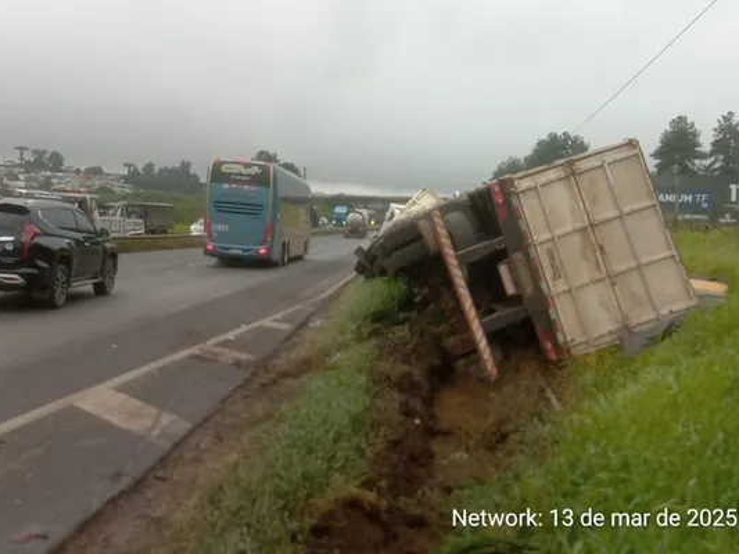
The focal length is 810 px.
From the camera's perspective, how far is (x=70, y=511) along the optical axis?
15.8ft

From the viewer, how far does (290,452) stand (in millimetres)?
5449

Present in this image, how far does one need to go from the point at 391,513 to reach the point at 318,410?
7.07 ft

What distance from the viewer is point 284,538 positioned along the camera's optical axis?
161 inches

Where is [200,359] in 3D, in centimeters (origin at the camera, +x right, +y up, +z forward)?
(-201, -98, 977)

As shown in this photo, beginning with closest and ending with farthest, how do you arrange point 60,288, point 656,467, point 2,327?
point 656,467 < point 2,327 < point 60,288

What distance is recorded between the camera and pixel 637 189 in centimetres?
838

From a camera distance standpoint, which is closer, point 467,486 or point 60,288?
point 467,486

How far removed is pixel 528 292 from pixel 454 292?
1.45 meters

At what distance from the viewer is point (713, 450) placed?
13.3 ft

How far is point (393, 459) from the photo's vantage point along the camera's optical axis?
534 cm

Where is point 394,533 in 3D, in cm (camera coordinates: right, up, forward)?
(13, -135, 423)

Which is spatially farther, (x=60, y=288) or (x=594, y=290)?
(x=60, y=288)

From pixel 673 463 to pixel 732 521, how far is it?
579 millimetres

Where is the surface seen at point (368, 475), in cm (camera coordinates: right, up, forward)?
(-1, -120, 491)

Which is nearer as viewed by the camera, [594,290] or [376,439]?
[376,439]

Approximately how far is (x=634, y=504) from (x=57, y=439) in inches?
170

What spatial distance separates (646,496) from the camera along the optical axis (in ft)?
12.4

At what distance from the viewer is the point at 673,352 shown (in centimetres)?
680

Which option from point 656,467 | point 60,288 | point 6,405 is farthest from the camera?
point 60,288

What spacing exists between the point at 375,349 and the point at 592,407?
14.5ft

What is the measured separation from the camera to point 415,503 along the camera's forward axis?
4.77 meters

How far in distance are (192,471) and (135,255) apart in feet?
84.2
